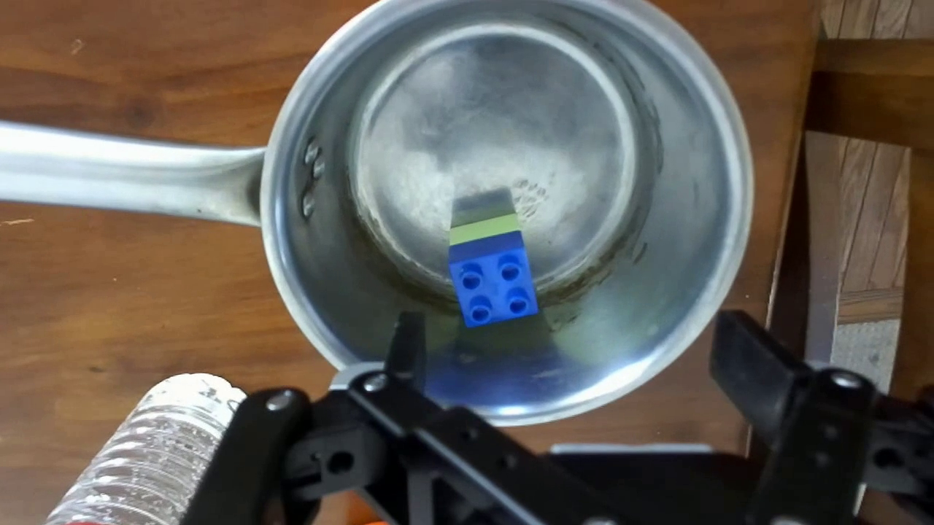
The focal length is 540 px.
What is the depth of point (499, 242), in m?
0.213
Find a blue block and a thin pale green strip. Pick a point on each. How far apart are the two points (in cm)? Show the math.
Blue block: at (487, 261), depth ≈ 20.5 cm
Thin pale green strip: at (500, 224), depth ≈ 22.7 cm
Gap in the image plane ≈ 1.7 cm
Depth gap = 22.7 - 20.5 = 2.2 cm
Straight-line distance = √(gap in the image plane² + depth gap²) = √(1.7² + 2.2²) = 2.8 cm
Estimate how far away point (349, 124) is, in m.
0.210
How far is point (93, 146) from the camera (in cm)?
14.5
